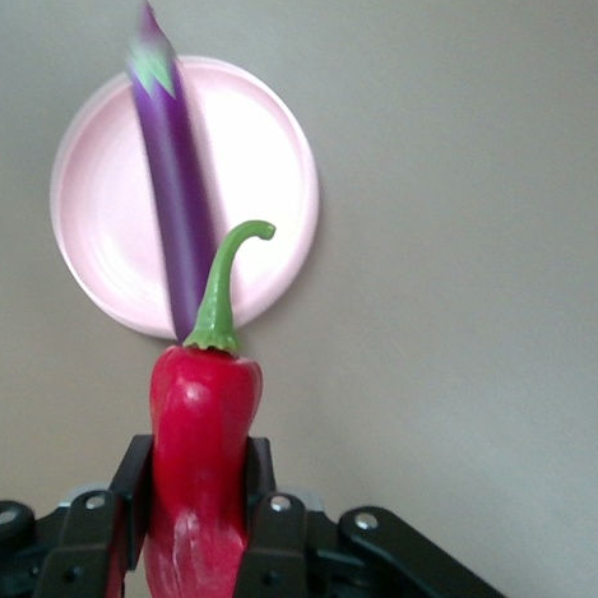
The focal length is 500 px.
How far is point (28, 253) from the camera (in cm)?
41.4
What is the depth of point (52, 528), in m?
0.113
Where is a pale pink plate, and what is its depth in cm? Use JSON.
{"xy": [256, 154], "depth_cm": 35.4}
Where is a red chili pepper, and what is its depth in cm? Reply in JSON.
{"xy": [205, 388], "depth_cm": 13.5}
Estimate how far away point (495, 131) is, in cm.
32.6
